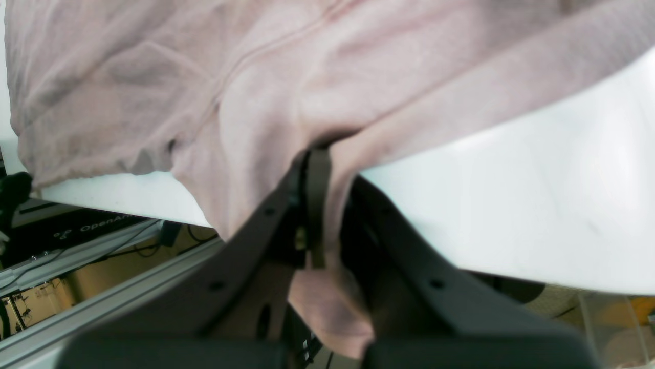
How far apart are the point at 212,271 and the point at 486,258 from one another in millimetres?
94

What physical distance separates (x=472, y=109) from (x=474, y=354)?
8.3 centimetres

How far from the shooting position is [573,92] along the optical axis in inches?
3.40

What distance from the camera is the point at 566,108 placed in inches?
3.45

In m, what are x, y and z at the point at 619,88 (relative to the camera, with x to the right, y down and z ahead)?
(0.086, -0.028, 0.081)

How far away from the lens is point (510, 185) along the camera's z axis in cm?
9.7

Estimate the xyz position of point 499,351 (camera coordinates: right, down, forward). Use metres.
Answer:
(0.023, 0.022, 0.037)

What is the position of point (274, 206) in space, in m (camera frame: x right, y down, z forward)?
(-0.016, 0.007, 0.086)

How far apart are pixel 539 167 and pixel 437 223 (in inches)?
1.53

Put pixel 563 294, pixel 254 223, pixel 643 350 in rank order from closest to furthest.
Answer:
pixel 254 223
pixel 643 350
pixel 563 294

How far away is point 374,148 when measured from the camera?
10.2cm

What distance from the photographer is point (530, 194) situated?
94 mm

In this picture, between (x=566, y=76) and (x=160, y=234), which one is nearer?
(x=566, y=76)

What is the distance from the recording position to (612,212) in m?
0.084

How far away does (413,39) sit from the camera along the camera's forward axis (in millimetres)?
102

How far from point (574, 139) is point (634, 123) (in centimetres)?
1.4

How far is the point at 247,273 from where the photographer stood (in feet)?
0.198

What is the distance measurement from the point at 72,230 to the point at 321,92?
5.224ft

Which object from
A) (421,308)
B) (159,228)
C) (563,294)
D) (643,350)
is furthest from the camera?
(159,228)

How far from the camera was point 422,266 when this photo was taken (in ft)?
0.209

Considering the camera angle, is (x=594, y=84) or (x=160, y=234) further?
(x=160, y=234)

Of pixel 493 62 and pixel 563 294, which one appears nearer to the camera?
pixel 493 62

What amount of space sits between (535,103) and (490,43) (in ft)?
0.083
